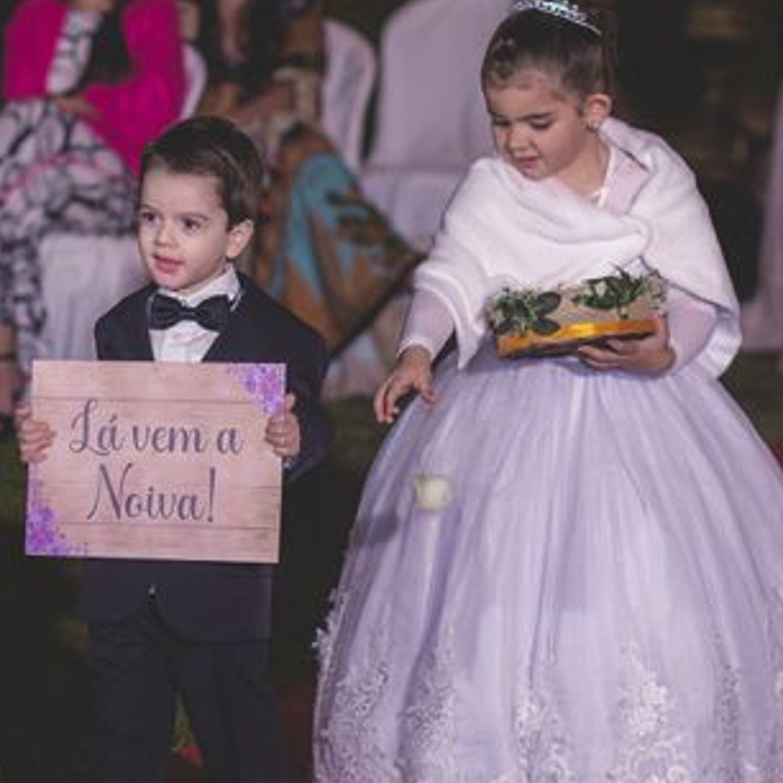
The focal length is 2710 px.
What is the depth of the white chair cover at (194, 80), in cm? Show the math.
Endpoints: (190, 43), (189, 116)
Real span ≈ 23.4 cm
Apparent span = √((190 - 189)² + (116 - 43)²) = 73 px
Distance from the camera = focal length × real span / apparent span = 2710 × 23.4 / 73 = 868.7 cm
